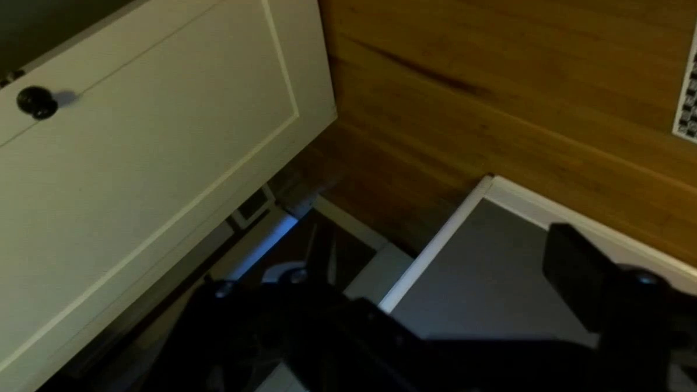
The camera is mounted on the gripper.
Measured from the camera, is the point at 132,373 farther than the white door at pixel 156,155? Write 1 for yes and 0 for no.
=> 1
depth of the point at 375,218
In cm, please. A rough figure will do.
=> 274 cm.
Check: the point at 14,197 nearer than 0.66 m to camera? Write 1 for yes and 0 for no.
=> 0
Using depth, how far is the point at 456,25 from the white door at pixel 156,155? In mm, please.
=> 1021 mm.
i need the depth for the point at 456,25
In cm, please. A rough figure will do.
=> 122 cm.
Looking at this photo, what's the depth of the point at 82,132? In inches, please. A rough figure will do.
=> 46 in.
